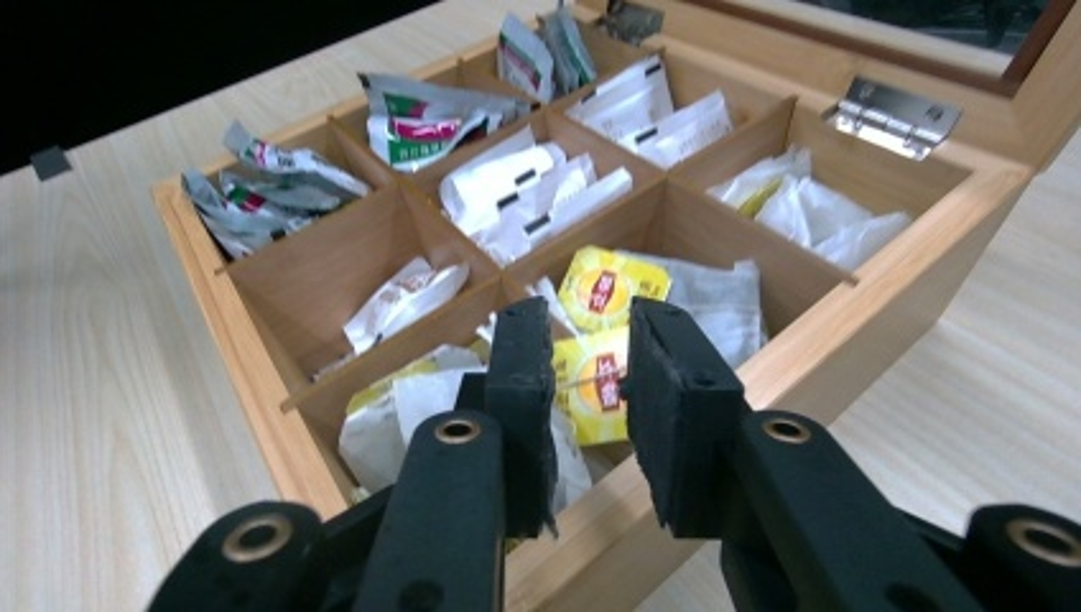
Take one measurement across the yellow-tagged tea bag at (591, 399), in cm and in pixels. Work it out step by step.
Physical span ≈ 2.8 cm
Opposite edges: (591, 335), (591, 442)
Apparent span = 442 - 335 = 107 px
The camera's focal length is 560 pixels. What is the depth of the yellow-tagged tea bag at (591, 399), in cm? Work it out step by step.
Depth = focal length × physical span / apparent span = 560 × 2.8 / 107 = 14.7 cm
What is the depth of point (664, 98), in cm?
25.5
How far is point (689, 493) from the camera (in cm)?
7.7
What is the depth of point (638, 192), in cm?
18.7
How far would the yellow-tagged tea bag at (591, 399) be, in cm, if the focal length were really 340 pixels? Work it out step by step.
Depth = focal length × physical span / apparent span = 340 × 2.8 / 107 = 8.9 cm
